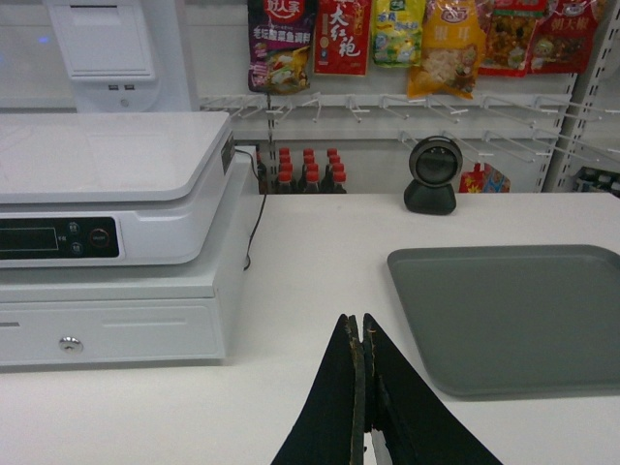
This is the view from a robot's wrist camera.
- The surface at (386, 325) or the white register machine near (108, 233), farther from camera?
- The surface at (386, 325).
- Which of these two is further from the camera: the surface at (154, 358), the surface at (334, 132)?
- The surface at (334, 132).
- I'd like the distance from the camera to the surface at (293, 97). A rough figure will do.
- 1.08 m.
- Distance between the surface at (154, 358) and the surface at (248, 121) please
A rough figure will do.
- 0.87 m.
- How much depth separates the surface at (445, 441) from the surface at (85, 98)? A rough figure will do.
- 0.52 m.
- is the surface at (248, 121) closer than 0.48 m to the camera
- No.
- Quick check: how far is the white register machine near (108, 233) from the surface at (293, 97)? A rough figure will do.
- 0.86 m.
